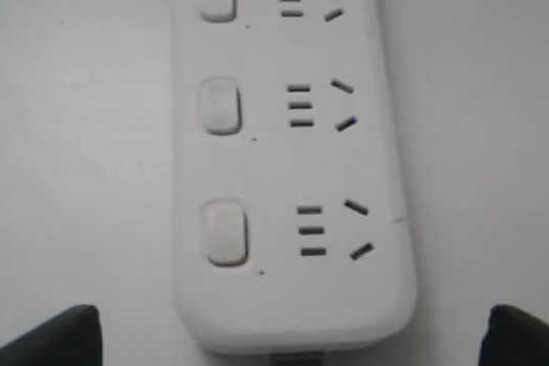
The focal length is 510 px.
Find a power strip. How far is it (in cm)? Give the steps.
Location: (294, 281)
Edges: (173, 177), (400, 176)
Apparent span = √((400 - 173)² + (177 - 176)²) = 227 px
Physical span ≈ 7.0 cm
Distance from the camera = focal length × physical span / apparent span = 510 × 7.0 / 227 = 15.7 cm
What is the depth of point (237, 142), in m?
0.158
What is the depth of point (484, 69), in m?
0.201
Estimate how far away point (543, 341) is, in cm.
9.7
